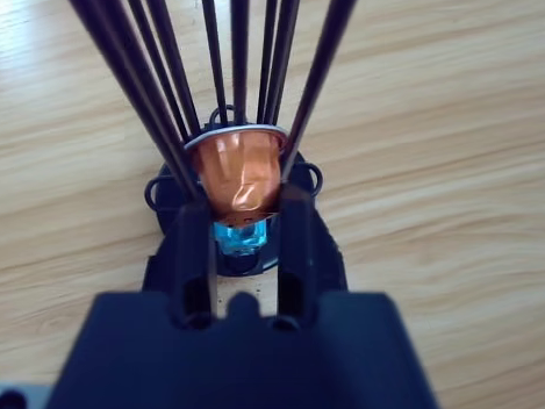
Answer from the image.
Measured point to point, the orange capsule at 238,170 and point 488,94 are 25.6 cm apart.
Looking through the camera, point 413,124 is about 26.6 cm away.
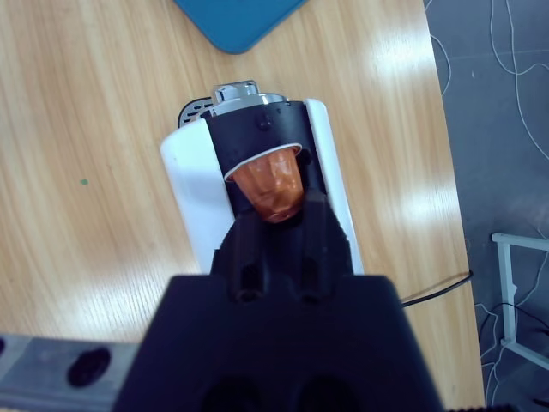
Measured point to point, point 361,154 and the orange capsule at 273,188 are 31.1 cm apart.
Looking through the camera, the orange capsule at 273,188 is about 10.3 cm away.
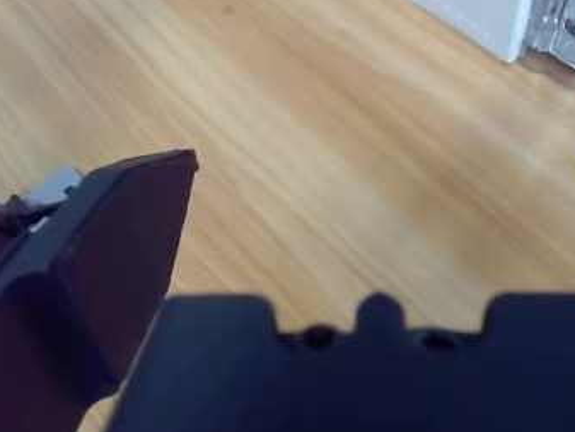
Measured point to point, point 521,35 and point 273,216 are 20.4 cm apart.
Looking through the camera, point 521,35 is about 30.0 cm away.
